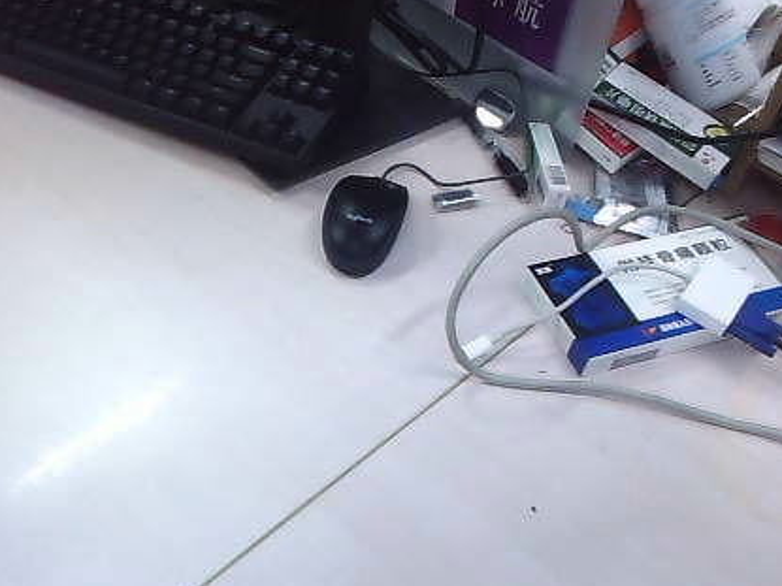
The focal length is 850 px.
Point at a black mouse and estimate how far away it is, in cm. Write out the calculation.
Location: (364, 223)
Edges: (322, 212), (397, 237)
Span in the image = √((397 - 322)² + (237 - 212)²) = 79 px
True span ≈ 6.1 cm
Distance from the camera = focal length · true span / span in the image = 850 · 6.1 / 79 = 65.6 cm
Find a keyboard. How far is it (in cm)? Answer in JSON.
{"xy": [157, 57], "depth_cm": 73.6}
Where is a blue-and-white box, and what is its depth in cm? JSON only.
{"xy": [654, 302], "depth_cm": 63.6}
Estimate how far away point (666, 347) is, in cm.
62.5
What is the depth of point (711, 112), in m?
0.752
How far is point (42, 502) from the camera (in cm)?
51.2
